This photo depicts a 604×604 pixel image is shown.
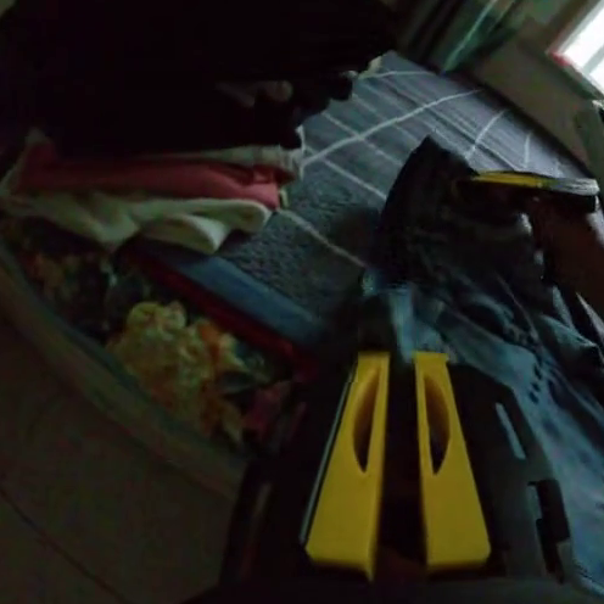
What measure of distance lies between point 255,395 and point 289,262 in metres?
0.178

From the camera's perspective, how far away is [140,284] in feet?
1.288

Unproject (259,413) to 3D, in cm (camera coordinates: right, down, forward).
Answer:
(-4.7, 11.3, 34.9)

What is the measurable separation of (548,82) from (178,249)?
262.9cm

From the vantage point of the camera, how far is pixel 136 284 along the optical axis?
1.288ft

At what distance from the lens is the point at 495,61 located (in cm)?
185.0

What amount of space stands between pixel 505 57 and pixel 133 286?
2.659 meters

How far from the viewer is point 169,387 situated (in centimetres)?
36.4

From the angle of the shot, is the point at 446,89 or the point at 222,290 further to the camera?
the point at 446,89

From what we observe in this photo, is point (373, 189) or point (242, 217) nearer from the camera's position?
point (242, 217)

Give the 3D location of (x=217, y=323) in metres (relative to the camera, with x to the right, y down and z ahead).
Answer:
(-0.094, 0.021, 0.383)

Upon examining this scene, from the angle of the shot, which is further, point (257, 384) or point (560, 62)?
point (560, 62)

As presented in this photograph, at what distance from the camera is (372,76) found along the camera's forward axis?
1.172 m

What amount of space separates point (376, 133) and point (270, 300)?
2.089 ft

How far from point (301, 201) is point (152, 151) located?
23.8cm

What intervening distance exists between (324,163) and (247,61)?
12.78 inches

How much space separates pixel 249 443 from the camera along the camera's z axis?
1.129 feet

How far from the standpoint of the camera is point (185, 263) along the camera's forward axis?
404 mm

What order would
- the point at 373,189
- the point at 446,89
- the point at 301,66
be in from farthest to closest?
the point at 446,89 → the point at 373,189 → the point at 301,66

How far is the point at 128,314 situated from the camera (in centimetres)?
38.2

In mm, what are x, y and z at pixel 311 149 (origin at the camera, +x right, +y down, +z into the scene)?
(6, -300, 659)

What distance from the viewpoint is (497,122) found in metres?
1.561

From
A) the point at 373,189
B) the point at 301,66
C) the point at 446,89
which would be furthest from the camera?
the point at 446,89
